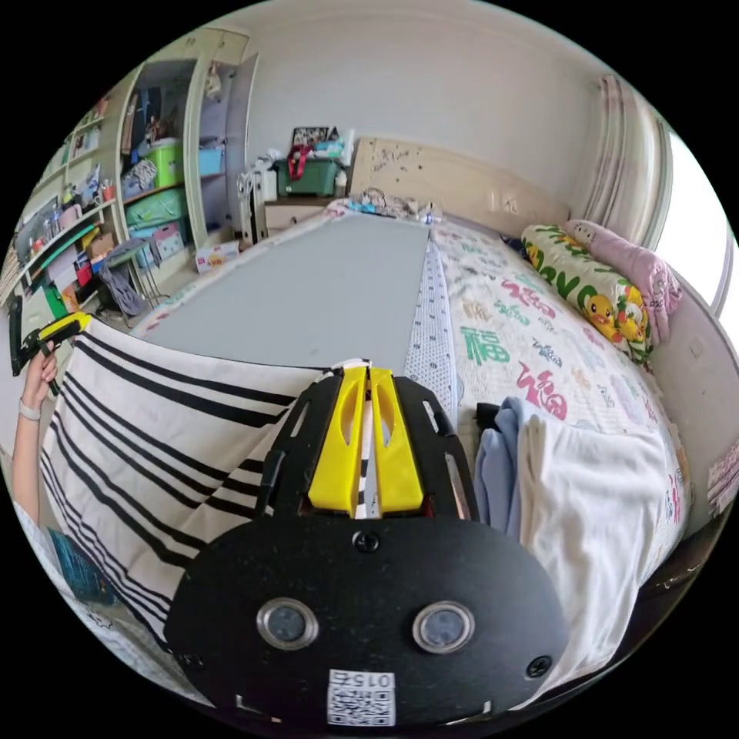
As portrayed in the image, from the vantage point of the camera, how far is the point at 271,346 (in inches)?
10.79

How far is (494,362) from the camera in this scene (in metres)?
0.333

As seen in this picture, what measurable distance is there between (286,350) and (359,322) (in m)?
0.123

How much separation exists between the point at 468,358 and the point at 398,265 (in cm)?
33.9

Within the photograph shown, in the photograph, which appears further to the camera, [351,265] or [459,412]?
[351,265]

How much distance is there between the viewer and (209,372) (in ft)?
0.755

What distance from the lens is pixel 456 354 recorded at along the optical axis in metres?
0.330

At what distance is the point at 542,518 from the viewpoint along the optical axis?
110 millimetres

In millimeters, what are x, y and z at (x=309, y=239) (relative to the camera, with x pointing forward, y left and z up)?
(627, 203, 446)

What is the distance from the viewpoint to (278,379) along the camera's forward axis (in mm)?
240

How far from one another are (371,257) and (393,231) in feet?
1.398

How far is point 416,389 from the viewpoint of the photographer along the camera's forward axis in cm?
10.0

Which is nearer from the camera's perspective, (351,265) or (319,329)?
(319,329)

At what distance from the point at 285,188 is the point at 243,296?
1662 mm

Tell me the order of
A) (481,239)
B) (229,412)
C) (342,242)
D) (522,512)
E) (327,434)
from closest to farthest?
(327,434), (522,512), (229,412), (342,242), (481,239)

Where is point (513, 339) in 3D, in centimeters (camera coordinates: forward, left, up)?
(38.8, -29.4, 7.0)

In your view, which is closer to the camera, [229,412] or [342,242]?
[229,412]

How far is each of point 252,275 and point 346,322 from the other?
0.269m

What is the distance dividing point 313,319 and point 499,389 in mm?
304

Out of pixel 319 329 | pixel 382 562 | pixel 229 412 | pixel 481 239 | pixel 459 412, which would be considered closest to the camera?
pixel 382 562

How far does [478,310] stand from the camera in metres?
0.440

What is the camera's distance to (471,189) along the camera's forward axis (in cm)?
126.8

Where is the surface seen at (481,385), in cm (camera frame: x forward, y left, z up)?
(29.4, -16.3, -1.8)
